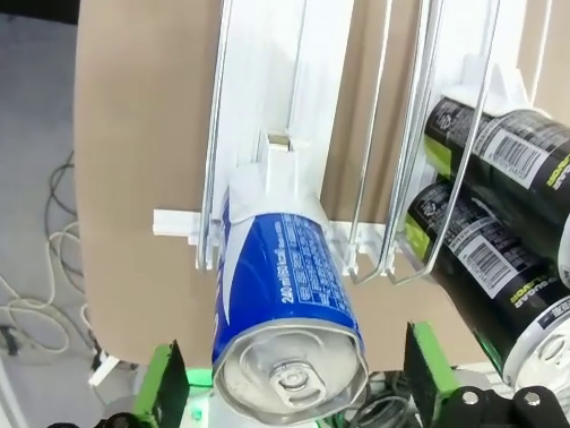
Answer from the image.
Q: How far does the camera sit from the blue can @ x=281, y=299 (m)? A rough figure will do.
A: Around 0.13 metres
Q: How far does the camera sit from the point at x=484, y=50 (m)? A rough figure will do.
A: Around 0.22 metres
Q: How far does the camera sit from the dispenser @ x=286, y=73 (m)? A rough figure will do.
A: Around 0.22 metres
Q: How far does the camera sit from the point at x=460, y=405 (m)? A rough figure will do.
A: Around 0.09 metres
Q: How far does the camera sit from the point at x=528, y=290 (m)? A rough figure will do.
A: Around 0.15 metres
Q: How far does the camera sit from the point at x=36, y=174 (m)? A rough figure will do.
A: Around 1.11 metres
